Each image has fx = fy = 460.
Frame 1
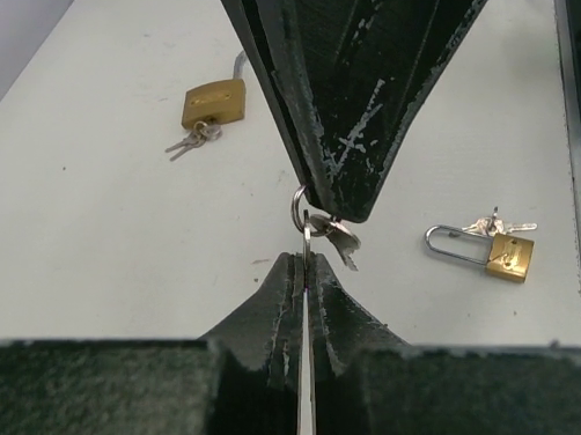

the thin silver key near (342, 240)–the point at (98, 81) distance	570 millimeters
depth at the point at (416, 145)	389 millimeters
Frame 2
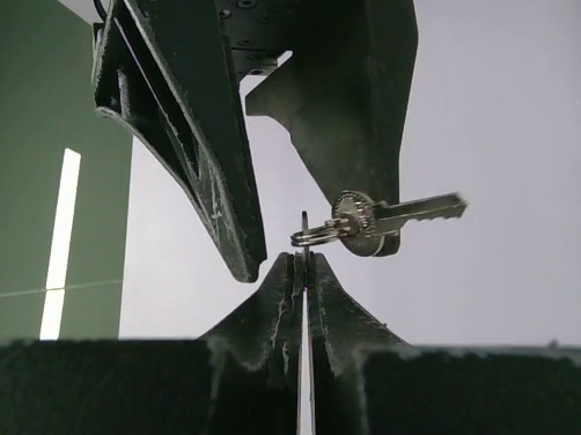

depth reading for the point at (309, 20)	152 millimeters
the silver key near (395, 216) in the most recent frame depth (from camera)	124 millimeters
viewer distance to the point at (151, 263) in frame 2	916 millimeters
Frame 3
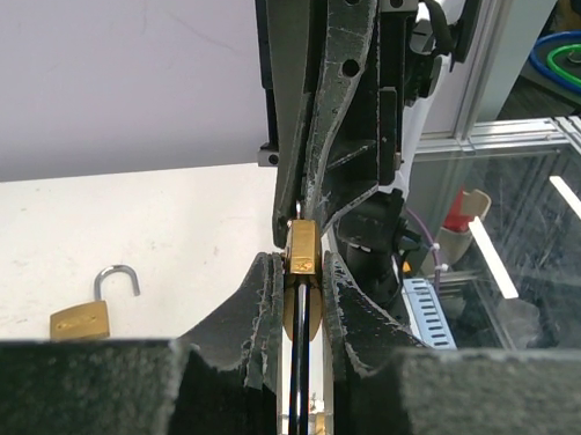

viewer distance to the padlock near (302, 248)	137 millimeters
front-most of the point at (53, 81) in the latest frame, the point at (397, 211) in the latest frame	the point at (397, 211) in the latest frame
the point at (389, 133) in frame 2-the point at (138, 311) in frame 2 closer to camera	the point at (389, 133) in frame 2
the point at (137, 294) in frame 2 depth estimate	911 millimeters
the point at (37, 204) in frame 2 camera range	1776 millimeters
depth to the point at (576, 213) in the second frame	621 millimeters
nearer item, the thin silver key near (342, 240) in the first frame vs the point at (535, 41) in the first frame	the thin silver key near (342, 240) in the first frame
